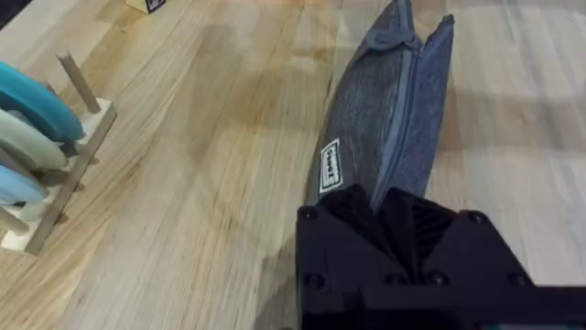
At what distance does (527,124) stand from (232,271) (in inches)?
13.15

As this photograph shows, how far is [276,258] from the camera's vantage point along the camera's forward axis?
0.240 meters

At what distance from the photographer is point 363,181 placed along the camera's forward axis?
0.207 meters

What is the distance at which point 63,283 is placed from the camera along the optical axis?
0.696 ft

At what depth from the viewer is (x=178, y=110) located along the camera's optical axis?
11.58 inches

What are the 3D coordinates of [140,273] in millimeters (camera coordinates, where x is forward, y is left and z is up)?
(222, 100, -70)

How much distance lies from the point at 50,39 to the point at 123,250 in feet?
0.749

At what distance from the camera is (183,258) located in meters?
0.231

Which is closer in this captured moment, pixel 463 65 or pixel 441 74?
pixel 441 74

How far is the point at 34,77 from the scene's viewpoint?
291mm

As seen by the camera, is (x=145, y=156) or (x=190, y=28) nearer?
(x=145, y=156)

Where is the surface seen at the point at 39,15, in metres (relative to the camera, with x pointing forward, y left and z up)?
(0.331, 0.249, 0.152)

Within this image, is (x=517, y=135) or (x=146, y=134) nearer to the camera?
(x=146, y=134)

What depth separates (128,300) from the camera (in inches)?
8.38

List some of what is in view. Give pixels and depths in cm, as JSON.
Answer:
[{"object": "peg rack", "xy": [75, 174], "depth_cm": 24.3}, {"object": "bag", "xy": [389, 109], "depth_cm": 21.2}]

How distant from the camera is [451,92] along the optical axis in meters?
0.358

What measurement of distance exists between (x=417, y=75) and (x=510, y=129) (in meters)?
0.186

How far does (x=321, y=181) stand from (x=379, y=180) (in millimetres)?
45
